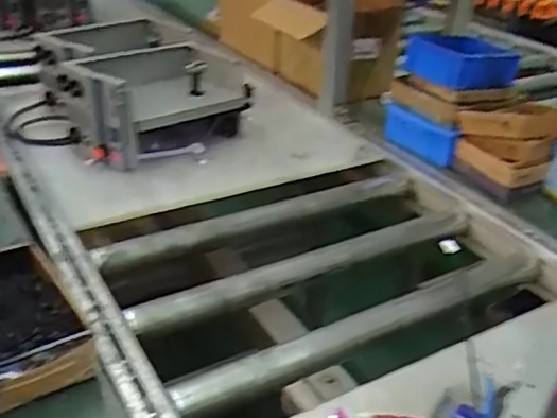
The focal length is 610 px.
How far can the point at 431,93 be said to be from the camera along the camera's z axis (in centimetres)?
113.0

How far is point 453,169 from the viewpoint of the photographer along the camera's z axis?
114.6 cm

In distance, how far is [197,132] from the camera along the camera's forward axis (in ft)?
3.806

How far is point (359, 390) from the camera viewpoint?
2.192ft

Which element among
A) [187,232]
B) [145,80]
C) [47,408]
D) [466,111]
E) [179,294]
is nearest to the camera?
[47,408]

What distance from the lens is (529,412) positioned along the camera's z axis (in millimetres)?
408

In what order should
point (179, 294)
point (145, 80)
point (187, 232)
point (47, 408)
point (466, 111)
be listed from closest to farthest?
point (47, 408) < point (179, 294) < point (187, 232) < point (466, 111) < point (145, 80)

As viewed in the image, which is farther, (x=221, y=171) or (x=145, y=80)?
(x=145, y=80)

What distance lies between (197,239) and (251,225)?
92 millimetres

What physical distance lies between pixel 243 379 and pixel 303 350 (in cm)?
8.3

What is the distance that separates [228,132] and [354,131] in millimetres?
292

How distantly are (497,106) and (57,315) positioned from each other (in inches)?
32.35

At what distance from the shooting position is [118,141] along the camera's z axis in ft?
3.432

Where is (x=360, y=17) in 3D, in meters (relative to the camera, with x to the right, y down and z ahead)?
(0.172, -0.403, 1.287)

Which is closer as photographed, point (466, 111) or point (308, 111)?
point (466, 111)

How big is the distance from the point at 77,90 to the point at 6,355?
0.568 meters

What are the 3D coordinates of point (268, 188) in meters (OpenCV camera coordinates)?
(-0.017, -0.036, 1.073)

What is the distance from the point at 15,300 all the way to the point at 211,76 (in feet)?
2.051

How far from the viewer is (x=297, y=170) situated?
3.632 ft

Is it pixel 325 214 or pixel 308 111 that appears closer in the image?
pixel 325 214

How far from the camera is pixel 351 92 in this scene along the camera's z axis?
1468 mm

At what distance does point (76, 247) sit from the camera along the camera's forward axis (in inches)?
34.74

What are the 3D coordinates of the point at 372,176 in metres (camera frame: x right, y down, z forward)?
(0.176, -0.060, 1.138)
